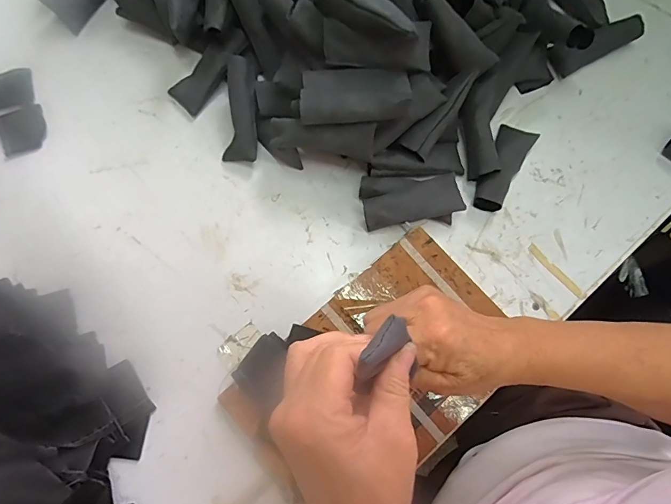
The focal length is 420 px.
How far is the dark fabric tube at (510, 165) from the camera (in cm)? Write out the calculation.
Endpoints: (520, 129), (486, 211)
True size ≈ 9.7 cm
Size in the image = sqrt((520 - 486)^2 + (211 - 129)^2) = 89 px
Depth = focal length * true size / size in the image = 420 * 9.7 / 89 = 45.8 cm
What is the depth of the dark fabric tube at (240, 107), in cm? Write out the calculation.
Endpoints: (248, 52), (242, 161)
True size ≈ 11.8 cm
Size in the image = sqrt((248 - 242)^2 + (161 - 52)^2) = 109 px
Depth = focal length * true size / size in the image = 420 * 11.8 / 109 = 45.5 cm
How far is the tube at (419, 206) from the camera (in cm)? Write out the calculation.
Endpoints: (362, 205), (459, 189)
True size ≈ 10.5 cm
Size in the image = sqrt((459 - 362)^2 + (205 - 189)^2) = 98 px
Depth = focal length * true size / size in the image = 420 * 10.5 / 98 = 45.0 cm
